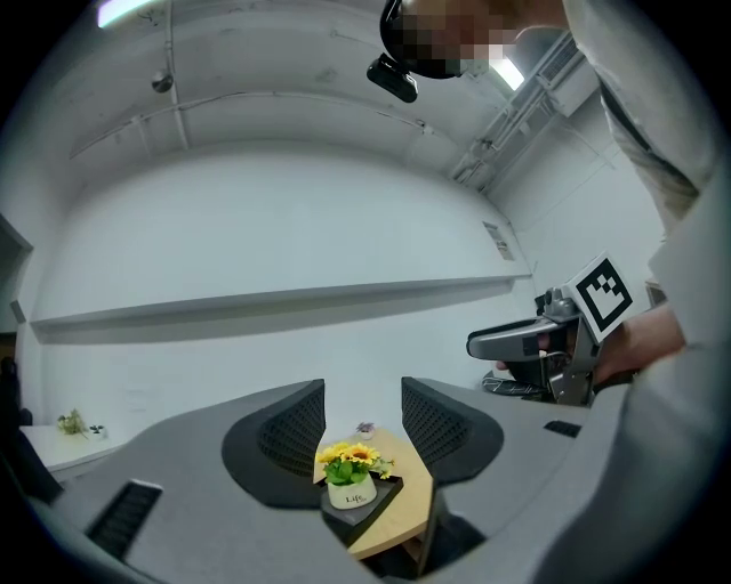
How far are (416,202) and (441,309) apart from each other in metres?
0.980

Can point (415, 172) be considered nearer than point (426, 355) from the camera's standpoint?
No

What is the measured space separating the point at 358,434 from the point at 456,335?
92.5cm

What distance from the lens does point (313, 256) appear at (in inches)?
34.21

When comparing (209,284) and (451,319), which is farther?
(451,319)

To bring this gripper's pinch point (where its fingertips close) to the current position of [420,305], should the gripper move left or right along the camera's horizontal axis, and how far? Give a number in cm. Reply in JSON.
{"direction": "right", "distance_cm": 35.7}

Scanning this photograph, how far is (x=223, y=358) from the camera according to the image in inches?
26.06

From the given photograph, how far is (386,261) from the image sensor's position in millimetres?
1016

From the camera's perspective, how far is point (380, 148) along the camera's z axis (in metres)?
1.591

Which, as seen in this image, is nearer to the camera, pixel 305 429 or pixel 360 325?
pixel 305 429

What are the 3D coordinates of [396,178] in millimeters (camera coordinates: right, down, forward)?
(281, -1155, 1504)

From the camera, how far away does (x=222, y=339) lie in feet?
2.266

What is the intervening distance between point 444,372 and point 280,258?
47.37 inches

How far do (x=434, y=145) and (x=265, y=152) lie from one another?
1.832 metres

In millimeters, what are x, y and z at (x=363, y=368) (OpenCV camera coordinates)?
(-25, 399, 881)

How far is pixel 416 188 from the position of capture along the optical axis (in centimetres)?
154.7

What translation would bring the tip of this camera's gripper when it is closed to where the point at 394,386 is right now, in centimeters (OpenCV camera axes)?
(13.9, 46.2, 78.8)

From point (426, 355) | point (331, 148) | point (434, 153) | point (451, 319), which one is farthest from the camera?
point (434, 153)

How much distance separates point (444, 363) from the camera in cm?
105.8

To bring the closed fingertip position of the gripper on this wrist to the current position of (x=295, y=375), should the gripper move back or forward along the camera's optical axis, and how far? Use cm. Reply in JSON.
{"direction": "forward", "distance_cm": 64.7}

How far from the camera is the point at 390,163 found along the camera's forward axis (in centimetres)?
161.8

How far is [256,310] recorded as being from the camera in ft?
2.634

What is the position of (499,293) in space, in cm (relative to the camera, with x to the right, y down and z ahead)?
(142.2, -1.2, 160.5)

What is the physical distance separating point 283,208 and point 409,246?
85.0 cm

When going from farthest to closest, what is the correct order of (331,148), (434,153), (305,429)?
(434,153) → (331,148) → (305,429)

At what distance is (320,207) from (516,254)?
2.507 meters

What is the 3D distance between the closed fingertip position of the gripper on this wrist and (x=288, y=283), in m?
0.767
